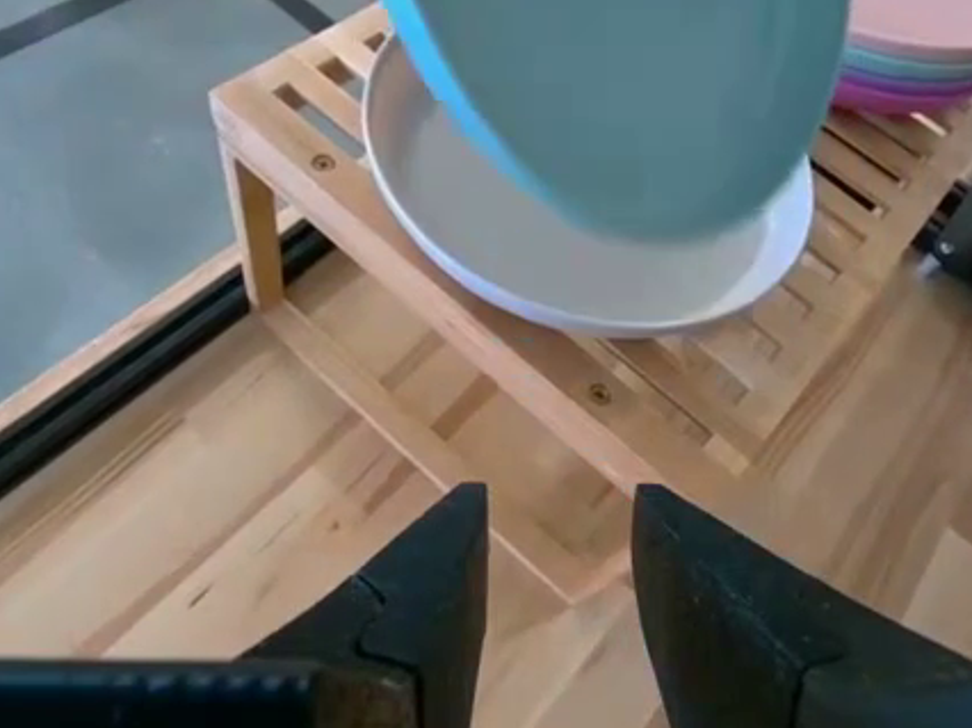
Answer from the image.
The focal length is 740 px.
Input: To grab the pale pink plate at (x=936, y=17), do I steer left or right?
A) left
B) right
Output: B
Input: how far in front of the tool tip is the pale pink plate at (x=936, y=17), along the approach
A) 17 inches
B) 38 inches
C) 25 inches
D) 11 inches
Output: D
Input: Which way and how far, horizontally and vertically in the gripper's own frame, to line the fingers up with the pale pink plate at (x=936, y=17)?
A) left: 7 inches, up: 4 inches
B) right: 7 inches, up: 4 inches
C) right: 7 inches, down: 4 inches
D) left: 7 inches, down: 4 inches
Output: B
